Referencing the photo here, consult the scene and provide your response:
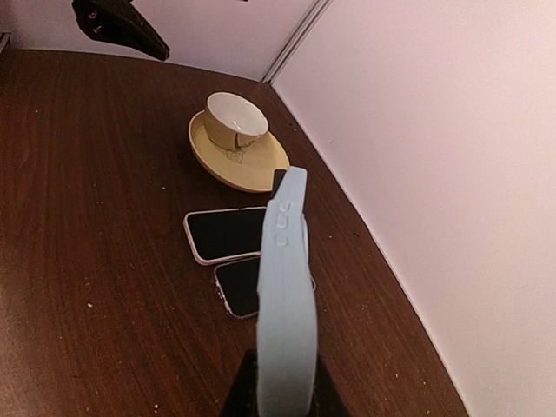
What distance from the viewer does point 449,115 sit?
0.508 m

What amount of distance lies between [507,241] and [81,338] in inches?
26.06

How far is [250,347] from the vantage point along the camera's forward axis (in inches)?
12.74

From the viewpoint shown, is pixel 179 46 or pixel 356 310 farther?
pixel 179 46

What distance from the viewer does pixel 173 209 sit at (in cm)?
38.0

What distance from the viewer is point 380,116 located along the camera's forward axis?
0.618 meters

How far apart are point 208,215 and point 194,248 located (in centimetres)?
5.7

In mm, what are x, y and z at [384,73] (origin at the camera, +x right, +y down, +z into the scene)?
(233, -302, 598)

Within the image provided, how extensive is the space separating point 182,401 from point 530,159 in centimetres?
64.2

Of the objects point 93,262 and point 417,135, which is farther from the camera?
point 417,135

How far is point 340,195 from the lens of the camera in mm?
650

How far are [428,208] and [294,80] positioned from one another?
1.655 feet

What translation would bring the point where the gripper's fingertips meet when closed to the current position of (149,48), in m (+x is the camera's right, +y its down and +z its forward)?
(-0.089, -0.159, 0.070)

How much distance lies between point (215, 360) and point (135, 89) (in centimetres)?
47.6

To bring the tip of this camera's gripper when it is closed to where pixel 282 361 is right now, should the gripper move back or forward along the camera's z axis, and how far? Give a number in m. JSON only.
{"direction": "back", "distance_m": 0.034}

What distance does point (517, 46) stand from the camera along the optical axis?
0.384 meters

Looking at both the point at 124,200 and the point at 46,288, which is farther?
the point at 124,200

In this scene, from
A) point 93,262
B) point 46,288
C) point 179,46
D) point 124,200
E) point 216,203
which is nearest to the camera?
point 46,288

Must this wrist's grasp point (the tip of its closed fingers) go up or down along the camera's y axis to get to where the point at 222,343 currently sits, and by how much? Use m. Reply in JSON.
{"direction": "down", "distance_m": 0.102}

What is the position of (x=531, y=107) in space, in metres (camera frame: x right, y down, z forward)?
(0.461, -0.183, 0.387)

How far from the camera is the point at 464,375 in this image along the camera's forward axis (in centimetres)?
48.5

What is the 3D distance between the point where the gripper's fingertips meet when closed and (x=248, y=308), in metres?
0.264

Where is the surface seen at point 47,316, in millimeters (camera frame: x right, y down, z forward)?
(-230, 108, 211)

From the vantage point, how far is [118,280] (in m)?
0.281

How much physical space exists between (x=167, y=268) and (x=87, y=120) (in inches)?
10.52

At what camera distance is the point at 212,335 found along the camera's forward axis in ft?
1.005

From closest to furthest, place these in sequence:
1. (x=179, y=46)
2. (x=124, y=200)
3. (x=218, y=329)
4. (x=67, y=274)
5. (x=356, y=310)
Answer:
(x=67, y=274)
(x=218, y=329)
(x=124, y=200)
(x=356, y=310)
(x=179, y=46)
